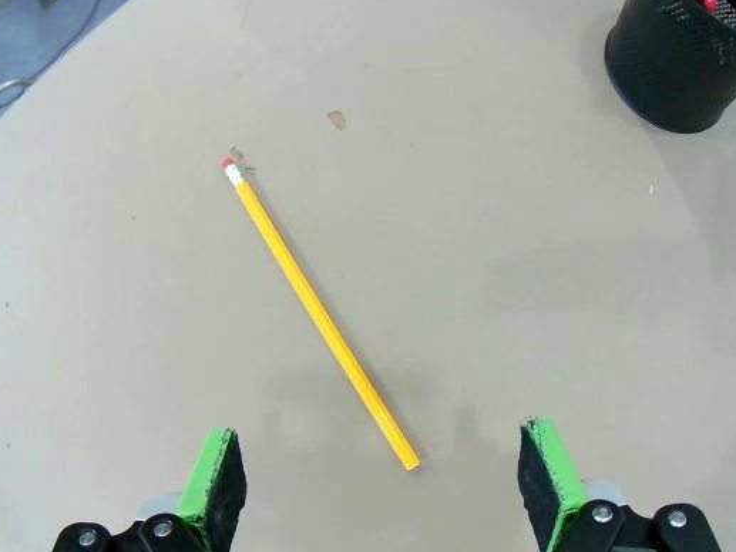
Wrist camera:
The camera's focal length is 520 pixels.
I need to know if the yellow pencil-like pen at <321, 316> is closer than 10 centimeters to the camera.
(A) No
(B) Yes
(A)
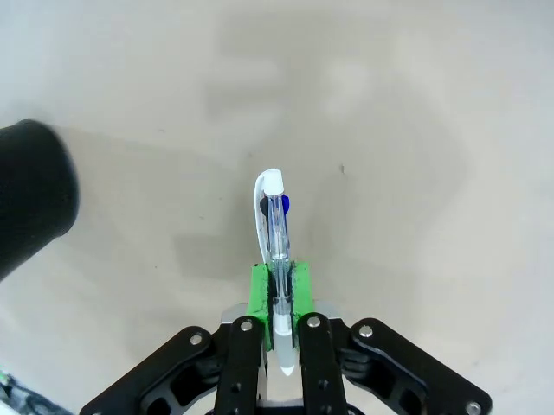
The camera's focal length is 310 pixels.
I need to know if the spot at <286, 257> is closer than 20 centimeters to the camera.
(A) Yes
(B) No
(A)
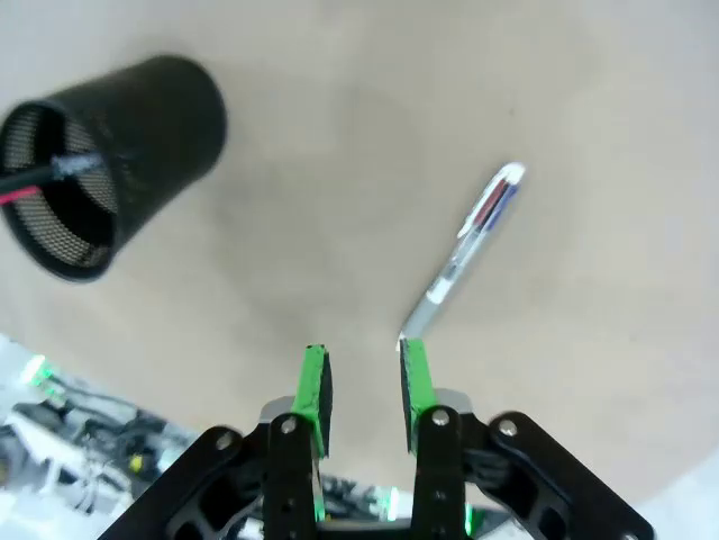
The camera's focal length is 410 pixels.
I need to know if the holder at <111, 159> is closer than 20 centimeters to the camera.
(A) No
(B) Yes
(B)
